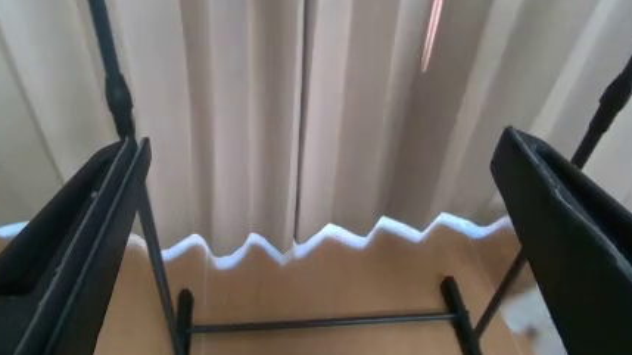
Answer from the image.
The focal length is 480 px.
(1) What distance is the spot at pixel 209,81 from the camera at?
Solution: 1045 millimetres
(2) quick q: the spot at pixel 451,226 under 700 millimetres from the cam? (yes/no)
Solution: no
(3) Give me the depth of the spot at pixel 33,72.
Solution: 992 millimetres
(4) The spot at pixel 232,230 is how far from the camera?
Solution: 1405 millimetres
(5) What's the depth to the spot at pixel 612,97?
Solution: 747 millimetres
